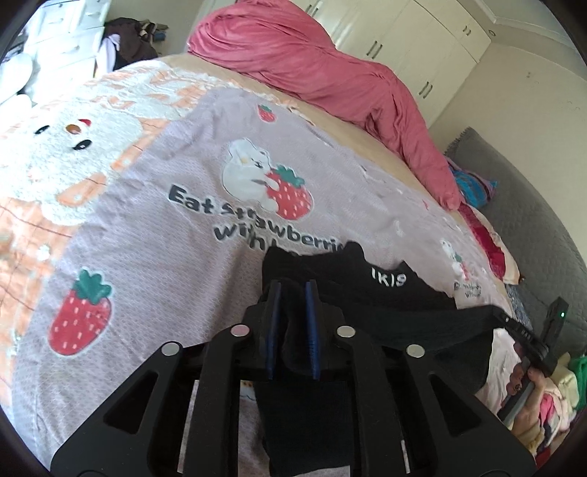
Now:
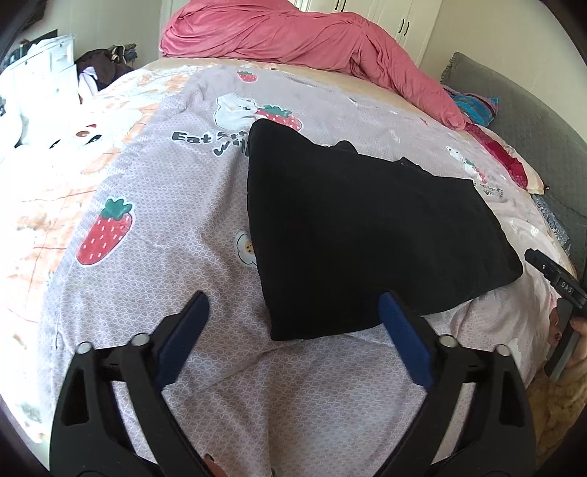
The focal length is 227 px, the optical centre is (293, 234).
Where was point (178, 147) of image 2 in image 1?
[173, 213]
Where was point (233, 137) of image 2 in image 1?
[239, 214]
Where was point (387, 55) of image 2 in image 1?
[405, 120]
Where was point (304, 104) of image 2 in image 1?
[318, 171]
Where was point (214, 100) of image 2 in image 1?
[225, 145]
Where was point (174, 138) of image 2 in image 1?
[171, 196]
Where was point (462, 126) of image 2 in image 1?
[456, 207]
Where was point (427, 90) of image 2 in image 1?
[433, 165]
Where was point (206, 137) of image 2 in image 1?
[207, 203]
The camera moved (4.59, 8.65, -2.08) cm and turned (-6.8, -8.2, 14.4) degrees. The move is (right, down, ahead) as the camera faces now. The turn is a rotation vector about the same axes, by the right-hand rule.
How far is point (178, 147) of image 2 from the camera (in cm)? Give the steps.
In image 1: (173, 213)
Lens distortion: too large to triangulate
Depth by eye ≈ 23.6 cm
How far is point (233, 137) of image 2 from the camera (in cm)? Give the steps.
In image 1: (239, 214)
Lens distortion: too large to triangulate
Depth by eye ≈ 26.8 cm
